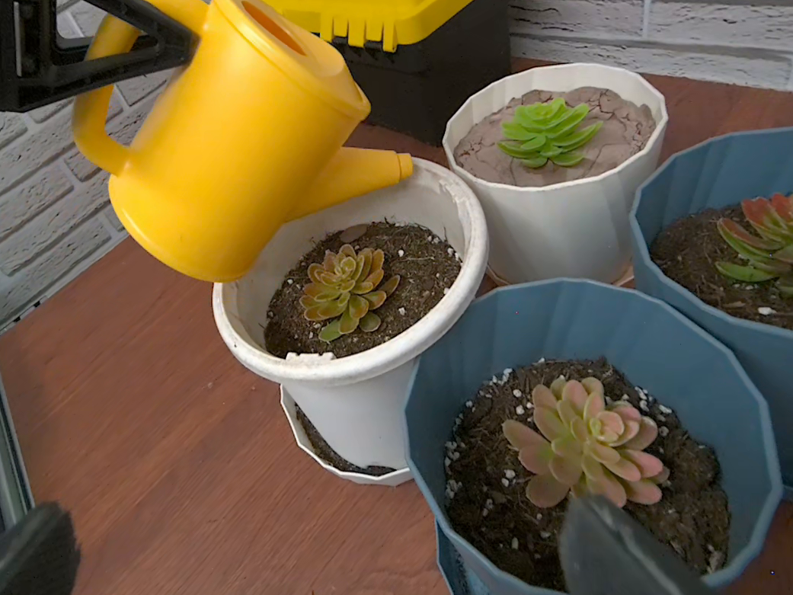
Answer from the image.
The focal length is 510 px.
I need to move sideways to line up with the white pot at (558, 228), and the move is 150 mm right.
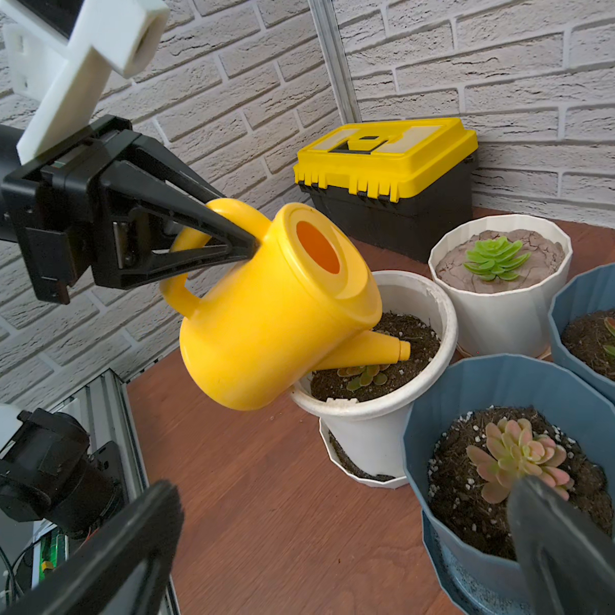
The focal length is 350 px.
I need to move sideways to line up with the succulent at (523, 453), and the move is 117 mm right.
